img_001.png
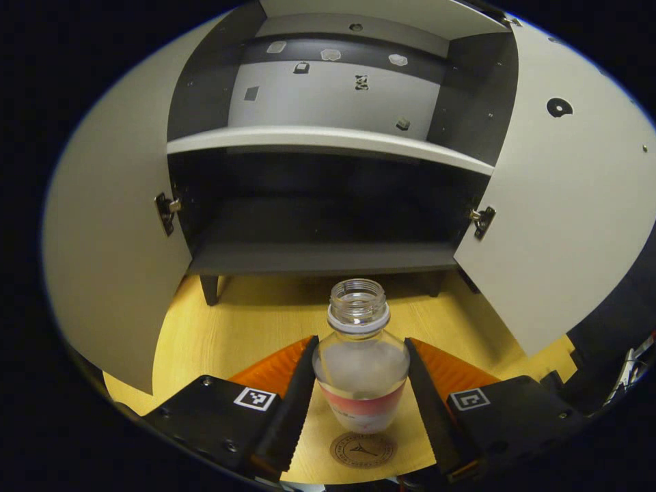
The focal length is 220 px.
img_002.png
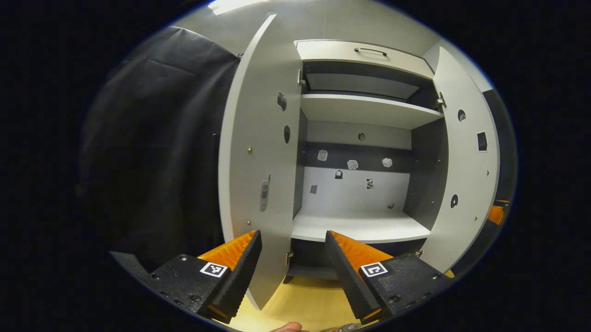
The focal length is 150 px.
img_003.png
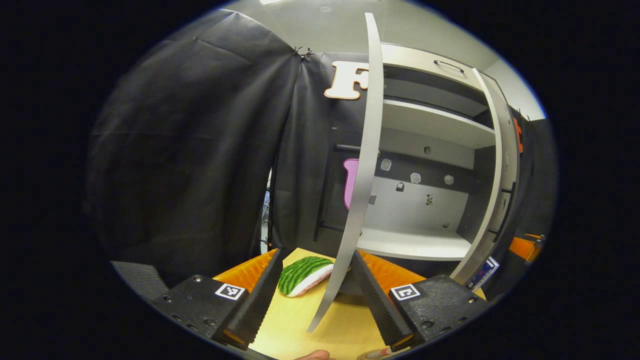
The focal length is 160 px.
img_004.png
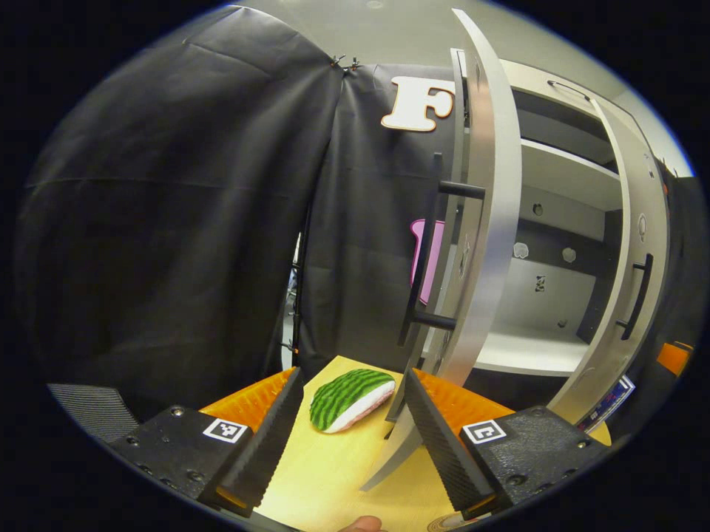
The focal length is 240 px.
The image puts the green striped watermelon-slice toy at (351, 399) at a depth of 17.2 inches.
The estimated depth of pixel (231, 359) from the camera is 21.4 inches.
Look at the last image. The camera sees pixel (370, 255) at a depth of 29.3 inches.
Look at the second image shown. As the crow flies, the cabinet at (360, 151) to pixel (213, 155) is 26.9 inches.
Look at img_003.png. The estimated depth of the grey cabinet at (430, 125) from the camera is 16.3 inches.
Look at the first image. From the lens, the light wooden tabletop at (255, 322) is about 13.2 inches away.
